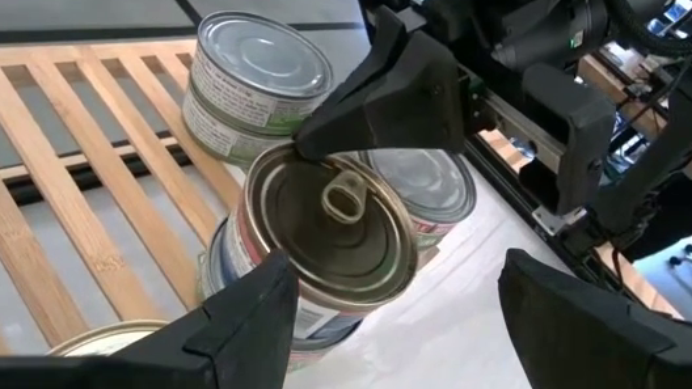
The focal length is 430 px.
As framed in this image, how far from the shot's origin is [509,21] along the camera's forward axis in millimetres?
183

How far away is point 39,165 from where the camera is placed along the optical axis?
229 mm

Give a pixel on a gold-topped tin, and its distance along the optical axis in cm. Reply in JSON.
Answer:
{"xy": [326, 223], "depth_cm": 18.6}

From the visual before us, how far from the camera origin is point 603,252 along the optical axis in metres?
0.711

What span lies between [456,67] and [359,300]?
104mm

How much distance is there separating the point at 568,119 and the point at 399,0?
130mm

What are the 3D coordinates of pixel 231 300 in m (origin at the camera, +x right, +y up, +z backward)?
(-0.021, -0.019, -0.076)

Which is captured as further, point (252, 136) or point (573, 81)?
point (252, 136)

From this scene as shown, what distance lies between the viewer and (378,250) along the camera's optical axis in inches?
7.44

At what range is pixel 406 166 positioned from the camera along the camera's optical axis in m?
0.262

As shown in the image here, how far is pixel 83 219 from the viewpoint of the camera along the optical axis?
222 millimetres

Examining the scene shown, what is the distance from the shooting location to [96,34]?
1.896 m

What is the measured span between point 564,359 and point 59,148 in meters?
0.279

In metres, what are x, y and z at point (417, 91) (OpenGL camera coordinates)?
(0.032, 0.046, -0.187)

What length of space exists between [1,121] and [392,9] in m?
0.224

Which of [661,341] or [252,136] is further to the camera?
[252,136]

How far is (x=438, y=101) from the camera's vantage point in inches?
7.46

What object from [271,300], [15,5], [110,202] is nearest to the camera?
[271,300]
